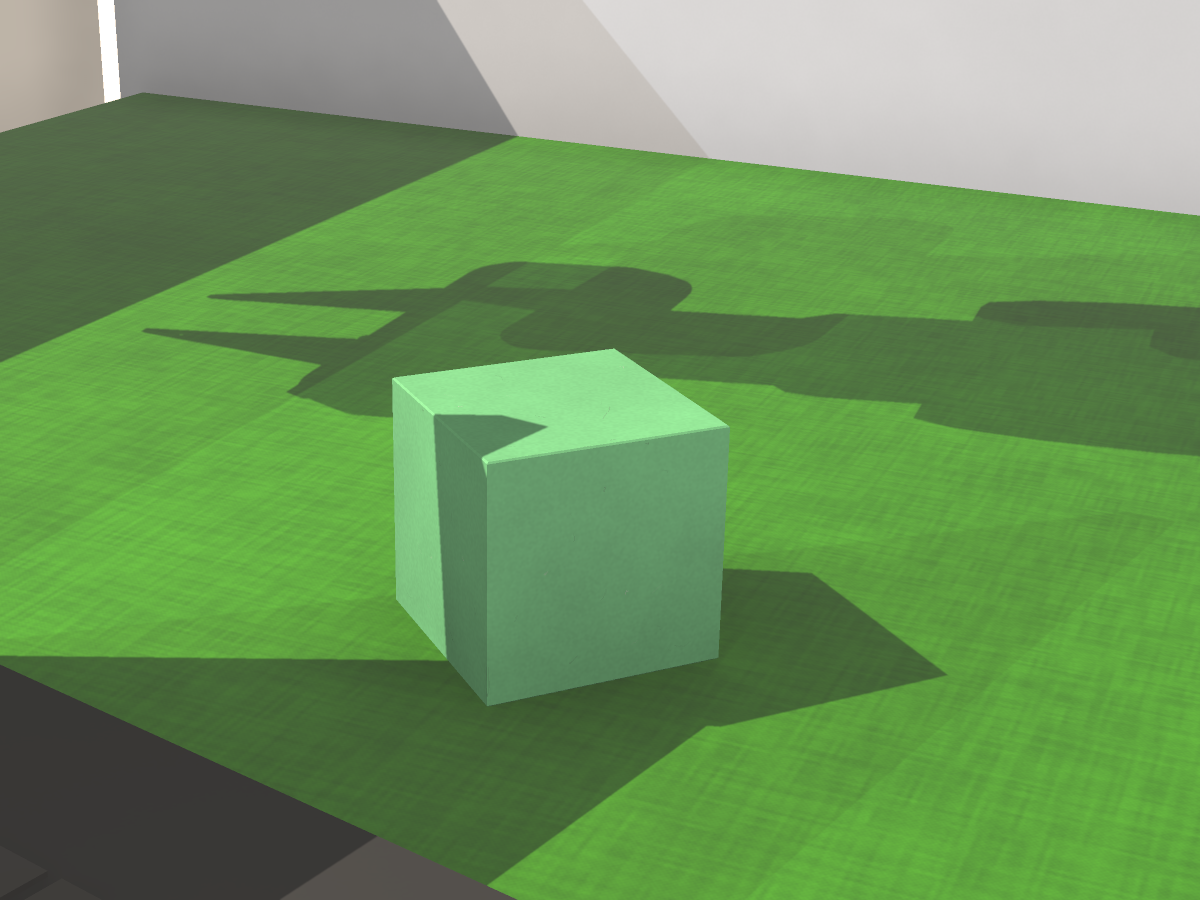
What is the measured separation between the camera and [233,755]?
32.3cm

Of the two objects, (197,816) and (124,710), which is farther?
(124,710)

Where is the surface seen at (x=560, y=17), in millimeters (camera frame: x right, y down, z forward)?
(-15, -170, 753)

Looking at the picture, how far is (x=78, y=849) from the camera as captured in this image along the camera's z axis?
10.81 inches

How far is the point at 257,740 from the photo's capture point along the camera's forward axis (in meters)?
0.328

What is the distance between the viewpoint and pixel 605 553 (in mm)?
340

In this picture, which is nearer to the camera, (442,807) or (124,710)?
(442,807)

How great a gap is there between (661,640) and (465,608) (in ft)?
0.121

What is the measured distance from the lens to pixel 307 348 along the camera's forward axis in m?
0.522

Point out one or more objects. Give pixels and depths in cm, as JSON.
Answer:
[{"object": "cube", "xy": [558, 521], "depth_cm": 33.3}]

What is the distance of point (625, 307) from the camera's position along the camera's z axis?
56.4cm

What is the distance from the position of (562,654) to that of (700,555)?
0.102ft

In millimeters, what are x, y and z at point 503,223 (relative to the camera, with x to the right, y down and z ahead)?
(-33, -77, 649)

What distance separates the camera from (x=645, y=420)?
34.3 centimetres

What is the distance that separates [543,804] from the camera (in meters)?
0.311

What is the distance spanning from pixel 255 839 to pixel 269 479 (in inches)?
6.57

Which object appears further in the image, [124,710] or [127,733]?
[124,710]

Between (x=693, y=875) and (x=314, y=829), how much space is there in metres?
0.058
